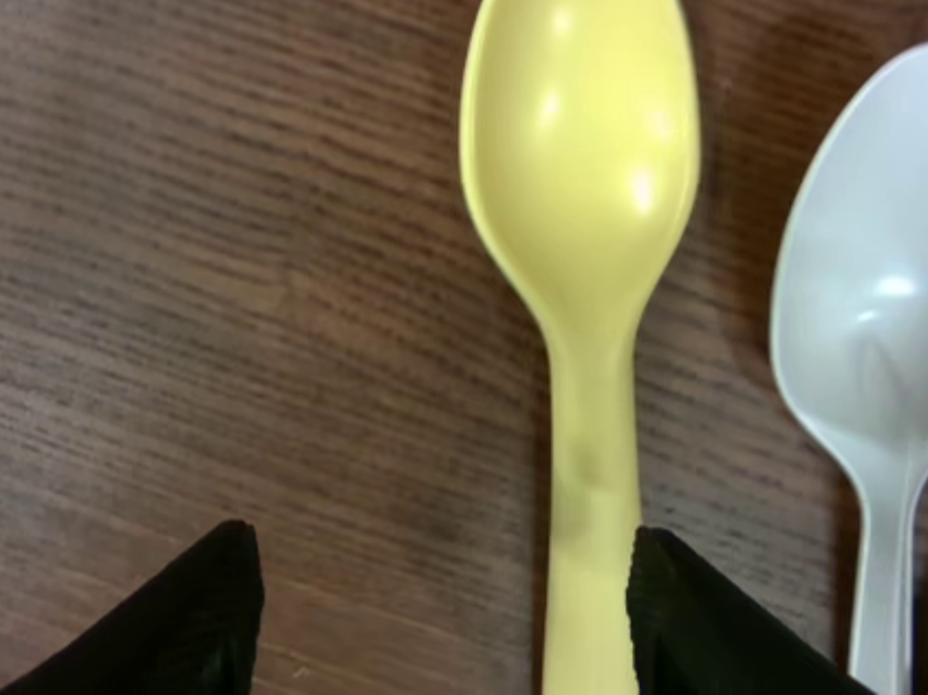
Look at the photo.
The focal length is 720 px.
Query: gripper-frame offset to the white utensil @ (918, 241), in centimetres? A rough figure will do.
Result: right: 7 cm, up: 4 cm and forward: 2 cm
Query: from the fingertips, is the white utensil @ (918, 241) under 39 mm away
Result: nope
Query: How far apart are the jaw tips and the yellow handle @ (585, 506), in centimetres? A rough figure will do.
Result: approx. 3 cm
